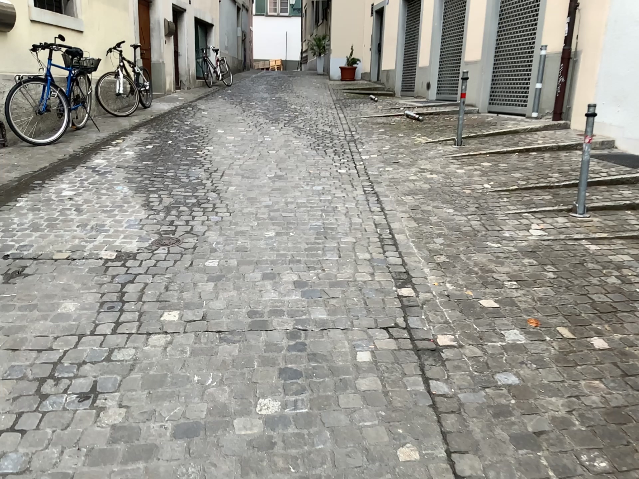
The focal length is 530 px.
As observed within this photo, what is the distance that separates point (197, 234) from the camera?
360cm

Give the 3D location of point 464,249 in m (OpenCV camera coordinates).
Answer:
(0.99, 0.06, 3.50)

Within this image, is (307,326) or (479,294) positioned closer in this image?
(307,326)

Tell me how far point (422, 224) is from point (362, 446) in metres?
2.35

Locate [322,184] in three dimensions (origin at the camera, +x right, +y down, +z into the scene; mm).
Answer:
(71, -502, 4828)

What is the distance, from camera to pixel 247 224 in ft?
12.5

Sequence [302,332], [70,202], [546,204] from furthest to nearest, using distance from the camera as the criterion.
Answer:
[546,204], [70,202], [302,332]

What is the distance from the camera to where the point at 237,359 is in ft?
7.49

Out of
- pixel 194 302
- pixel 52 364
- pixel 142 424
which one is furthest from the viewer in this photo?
pixel 194 302

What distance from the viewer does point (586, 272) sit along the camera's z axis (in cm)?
322

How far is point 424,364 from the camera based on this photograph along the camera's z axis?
7.48 ft

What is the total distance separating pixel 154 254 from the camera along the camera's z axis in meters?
3.27

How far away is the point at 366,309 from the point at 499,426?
94 cm

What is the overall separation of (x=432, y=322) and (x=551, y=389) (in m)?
0.64

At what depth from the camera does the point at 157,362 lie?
2252 millimetres

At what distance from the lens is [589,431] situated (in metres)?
1.91

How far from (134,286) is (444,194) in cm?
284

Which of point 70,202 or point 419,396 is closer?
point 419,396

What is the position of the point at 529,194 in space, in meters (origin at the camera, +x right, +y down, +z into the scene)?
(1.92, -0.40, 4.75)

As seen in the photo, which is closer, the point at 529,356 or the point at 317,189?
the point at 529,356

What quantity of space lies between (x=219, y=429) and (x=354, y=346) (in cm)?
75

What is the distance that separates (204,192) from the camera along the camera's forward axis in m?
4.48

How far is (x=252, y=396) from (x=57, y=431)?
691 mm
